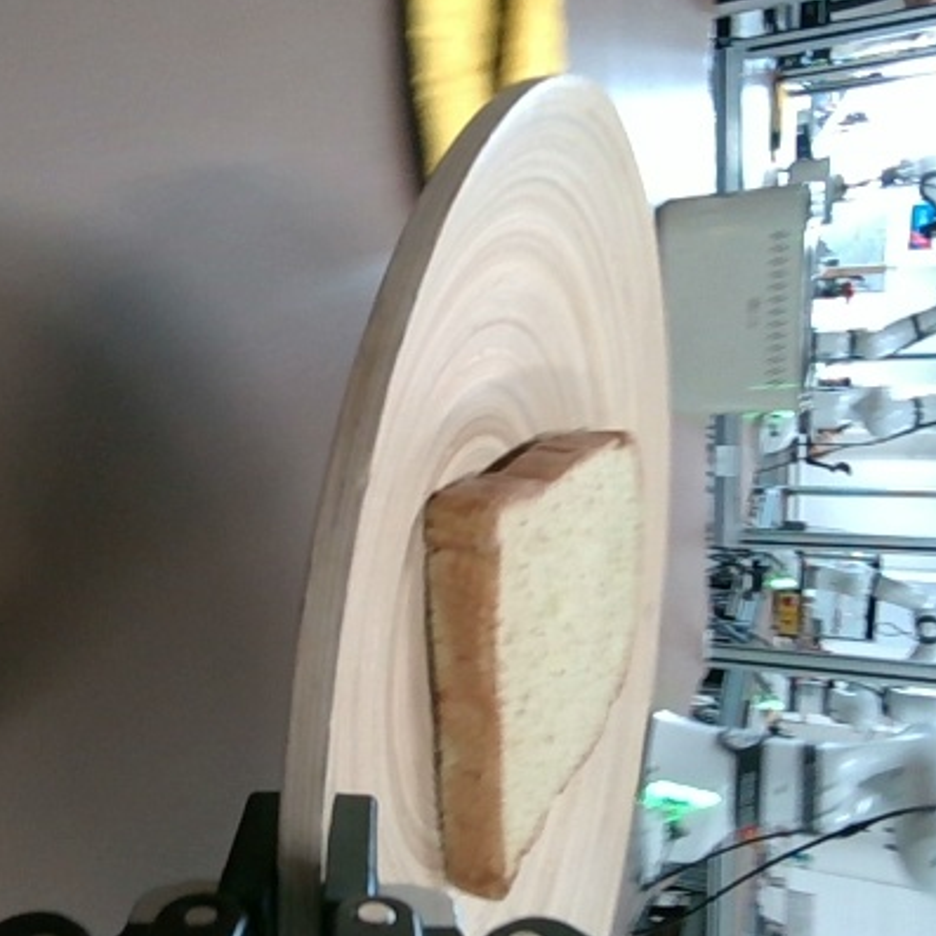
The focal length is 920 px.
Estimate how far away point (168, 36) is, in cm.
30.1
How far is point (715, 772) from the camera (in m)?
1.18
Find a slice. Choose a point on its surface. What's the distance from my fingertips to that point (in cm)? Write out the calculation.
Where the fingertips would meet: pixel (308, 883), depth: about 16.4 cm
Slice: pixel (534, 541), depth: about 23.7 cm
Ahead = object depth - fingertip depth = 23.7 - 16.4 = 7.3 cm
Right of the fingertips: about 5.4 cm
Down from the fingertips: about -6.2 cm
Straight-line distance = sqrt(ahead^2 + right^2 + down^2) = sqrt(7.3^2 + 5.4^2 + (-6.2)^2) = 11.0 cm
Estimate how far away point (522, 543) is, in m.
0.23
